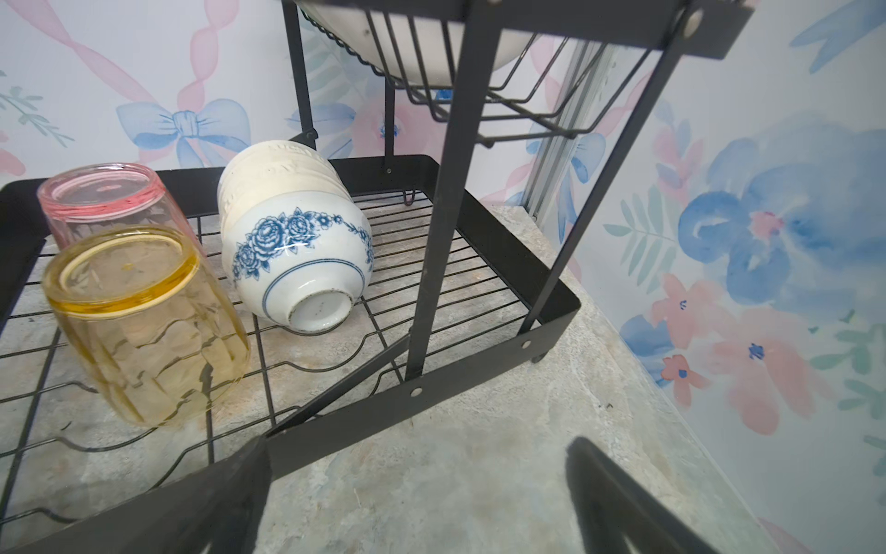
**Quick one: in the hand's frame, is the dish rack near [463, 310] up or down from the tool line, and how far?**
down: 9.0 cm

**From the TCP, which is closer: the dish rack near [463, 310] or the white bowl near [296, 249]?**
white bowl

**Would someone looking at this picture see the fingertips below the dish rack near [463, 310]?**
yes

